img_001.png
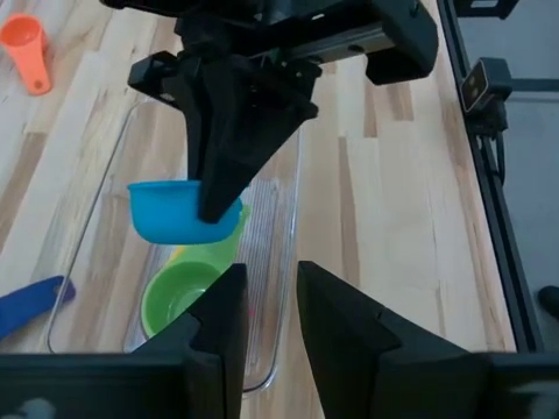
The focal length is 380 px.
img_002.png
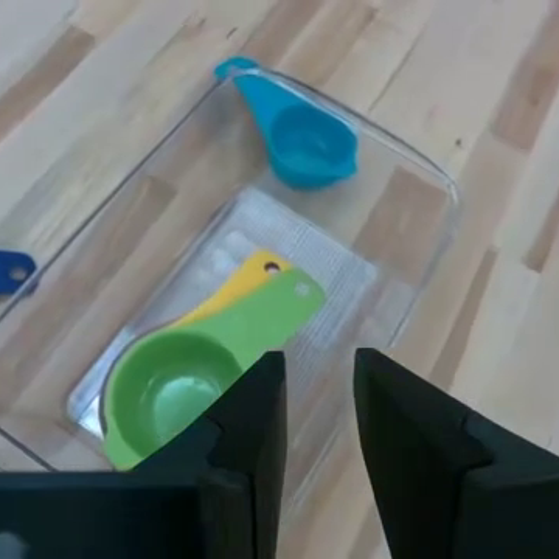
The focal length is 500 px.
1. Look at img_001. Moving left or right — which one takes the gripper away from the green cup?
Right.
